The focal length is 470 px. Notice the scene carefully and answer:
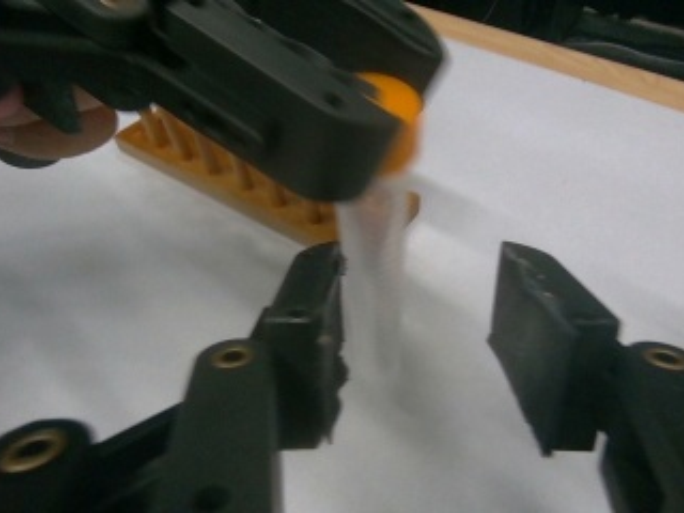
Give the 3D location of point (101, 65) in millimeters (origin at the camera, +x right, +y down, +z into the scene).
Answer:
(-38, -31, 77)

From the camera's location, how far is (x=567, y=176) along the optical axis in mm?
325

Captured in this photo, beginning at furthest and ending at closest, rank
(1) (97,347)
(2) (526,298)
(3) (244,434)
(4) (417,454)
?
(1) (97,347), (4) (417,454), (2) (526,298), (3) (244,434)

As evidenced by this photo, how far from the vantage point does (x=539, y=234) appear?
0.290m

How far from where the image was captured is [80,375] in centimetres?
25.0

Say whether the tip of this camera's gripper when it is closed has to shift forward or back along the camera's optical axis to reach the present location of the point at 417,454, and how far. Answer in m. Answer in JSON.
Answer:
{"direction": "forward", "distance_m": 0.096}

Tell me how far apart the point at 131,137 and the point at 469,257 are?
274 millimetres

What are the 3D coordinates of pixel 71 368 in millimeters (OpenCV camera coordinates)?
(-142, 59, 253)

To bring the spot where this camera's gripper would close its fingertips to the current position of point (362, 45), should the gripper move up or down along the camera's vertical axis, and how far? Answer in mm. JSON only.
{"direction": "up", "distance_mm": 52}

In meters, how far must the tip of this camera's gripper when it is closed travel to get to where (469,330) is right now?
0.149

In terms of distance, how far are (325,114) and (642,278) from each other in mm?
261

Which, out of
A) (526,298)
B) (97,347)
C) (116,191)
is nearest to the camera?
(526,298)

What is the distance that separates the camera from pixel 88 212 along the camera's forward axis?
1.108 feet

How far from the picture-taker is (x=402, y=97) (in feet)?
0.296

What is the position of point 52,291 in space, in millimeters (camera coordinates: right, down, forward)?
(-174, 21, 290)

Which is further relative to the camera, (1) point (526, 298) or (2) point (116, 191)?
(2) point (116, 191)

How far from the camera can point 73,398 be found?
0.241 metres

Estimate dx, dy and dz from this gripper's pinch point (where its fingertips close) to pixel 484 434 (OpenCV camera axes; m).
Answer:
(0.049, 0.074, 0.098)

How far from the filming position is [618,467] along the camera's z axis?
6.6cm

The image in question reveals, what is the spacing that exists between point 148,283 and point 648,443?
0.921ft

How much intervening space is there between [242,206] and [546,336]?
0.865 ft

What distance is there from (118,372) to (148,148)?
0.603 ft

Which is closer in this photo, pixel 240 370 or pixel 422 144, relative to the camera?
pixel 240 370

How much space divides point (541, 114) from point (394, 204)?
339 mm

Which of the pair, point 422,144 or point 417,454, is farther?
point 422,144

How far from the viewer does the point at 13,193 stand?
358 millimetres

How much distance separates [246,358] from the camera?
0.242 feet
